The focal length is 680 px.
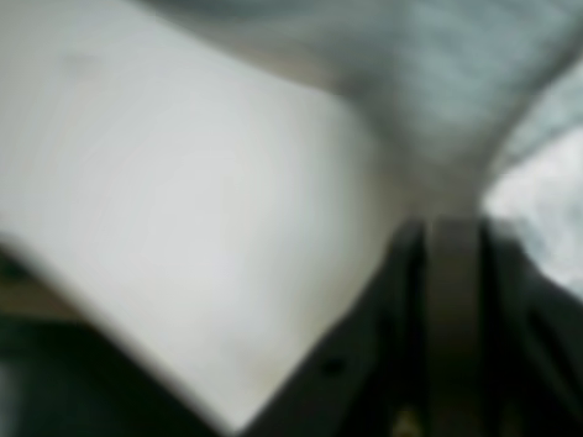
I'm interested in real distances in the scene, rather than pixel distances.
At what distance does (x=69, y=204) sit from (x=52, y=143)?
1.32 inches

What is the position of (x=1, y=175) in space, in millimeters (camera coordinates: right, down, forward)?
(-138, -19, 392)

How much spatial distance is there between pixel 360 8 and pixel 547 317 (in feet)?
0.569

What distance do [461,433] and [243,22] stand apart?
21.5cm

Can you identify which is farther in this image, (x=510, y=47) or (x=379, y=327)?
(x=510, y=47)

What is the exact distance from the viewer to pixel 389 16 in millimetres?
228

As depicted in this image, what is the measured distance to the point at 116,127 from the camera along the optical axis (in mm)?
329

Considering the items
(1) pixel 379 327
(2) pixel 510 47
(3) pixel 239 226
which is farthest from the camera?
(3) pixel 239 226

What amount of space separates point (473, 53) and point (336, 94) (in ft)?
0.182

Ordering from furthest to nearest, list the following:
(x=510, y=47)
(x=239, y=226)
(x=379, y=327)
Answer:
1. (x=239, y=226)
2. (x=510, y=47)
3. (x=379, y=327)

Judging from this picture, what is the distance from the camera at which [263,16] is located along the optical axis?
270 millimetres

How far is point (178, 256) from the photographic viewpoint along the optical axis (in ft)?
0.951

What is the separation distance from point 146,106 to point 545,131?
0.611ft

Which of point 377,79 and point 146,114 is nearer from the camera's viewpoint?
point 377,79

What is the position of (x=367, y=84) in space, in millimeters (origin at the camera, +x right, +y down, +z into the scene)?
(26, -44, 232)

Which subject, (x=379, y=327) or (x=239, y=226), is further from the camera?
(x=239, y=226)

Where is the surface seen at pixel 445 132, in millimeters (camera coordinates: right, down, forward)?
(47, -26, 206)

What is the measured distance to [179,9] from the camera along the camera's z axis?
305 millimetres

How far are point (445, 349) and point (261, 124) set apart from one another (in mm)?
184

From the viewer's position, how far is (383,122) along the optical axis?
22.6 centimetres

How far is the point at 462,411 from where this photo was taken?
0.299ft

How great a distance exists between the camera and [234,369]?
0.260 m

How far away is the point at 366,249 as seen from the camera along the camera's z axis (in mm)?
224
